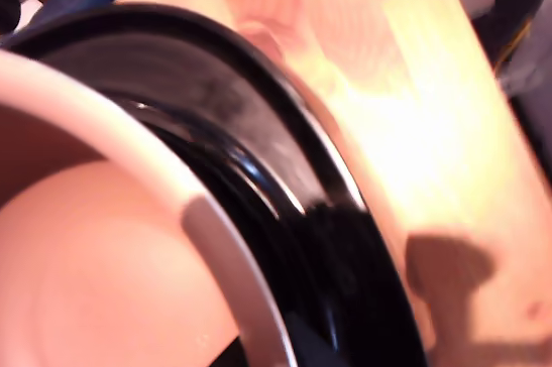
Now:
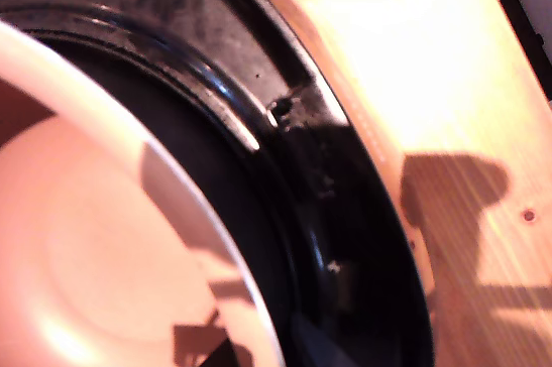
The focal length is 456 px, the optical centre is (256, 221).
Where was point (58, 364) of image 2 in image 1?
out of view
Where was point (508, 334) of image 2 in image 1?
out of view
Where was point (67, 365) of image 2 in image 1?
out of view
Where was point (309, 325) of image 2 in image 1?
on the gripper
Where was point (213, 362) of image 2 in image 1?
on the gripper
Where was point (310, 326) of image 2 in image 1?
on the gripper
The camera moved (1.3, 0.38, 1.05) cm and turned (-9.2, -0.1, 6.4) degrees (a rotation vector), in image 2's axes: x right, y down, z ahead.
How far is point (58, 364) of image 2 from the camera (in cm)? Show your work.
Match in image 1: out of view, so can't triangulate
Depth ≈ 16.4 cm
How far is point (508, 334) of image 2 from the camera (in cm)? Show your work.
Match in image 1: out of view, so can't triangulate
Depth ≈ 28.1 cm
